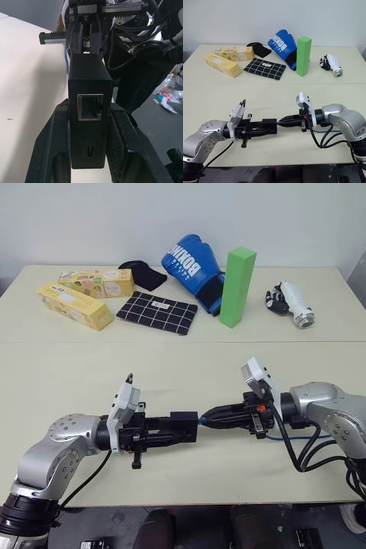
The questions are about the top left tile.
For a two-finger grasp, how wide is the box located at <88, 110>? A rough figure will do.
Approximately 2 centimetres.
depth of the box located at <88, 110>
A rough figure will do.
I'd say 7 centimetres.
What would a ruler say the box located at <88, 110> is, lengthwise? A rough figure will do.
I'd guess 7 centimetres.
